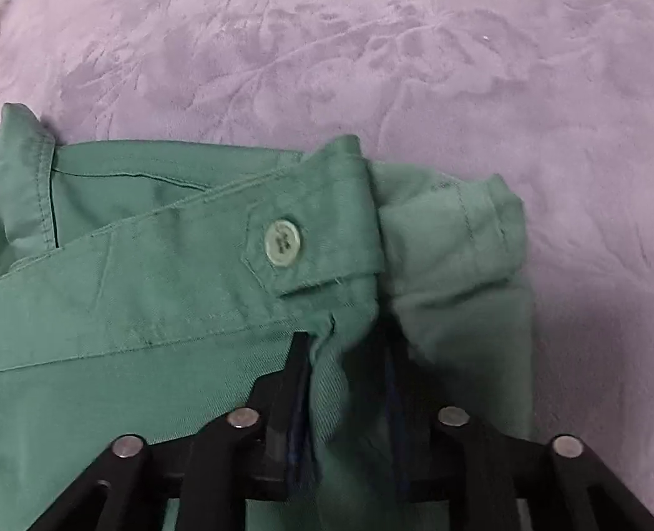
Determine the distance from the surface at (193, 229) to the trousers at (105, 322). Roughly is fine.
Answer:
~50 millimetres
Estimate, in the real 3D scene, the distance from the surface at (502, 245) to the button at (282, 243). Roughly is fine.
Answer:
~61 millimetres
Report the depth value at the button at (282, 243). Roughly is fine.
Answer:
~109 millimetres
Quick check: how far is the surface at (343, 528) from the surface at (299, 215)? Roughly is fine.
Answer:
~95 millimetres
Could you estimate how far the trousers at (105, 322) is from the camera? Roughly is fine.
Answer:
~125 millimetres
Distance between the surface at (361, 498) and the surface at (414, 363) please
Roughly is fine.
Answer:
~46 millimetres
